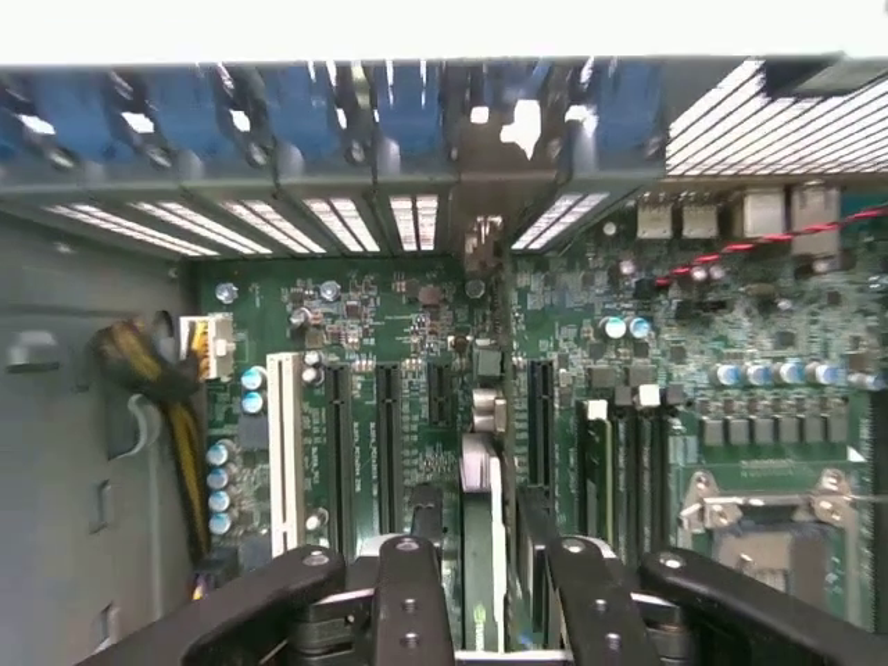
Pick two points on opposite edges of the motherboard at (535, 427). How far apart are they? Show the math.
True span ≈ 27.2 cm
Endpoints: (209, 448), (869, 406)
Span in pixels = √((869 - 209)² + (448 - 406)²) = 661 px
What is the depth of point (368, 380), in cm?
22.1
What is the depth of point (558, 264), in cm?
22.3
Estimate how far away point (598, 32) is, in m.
0.073
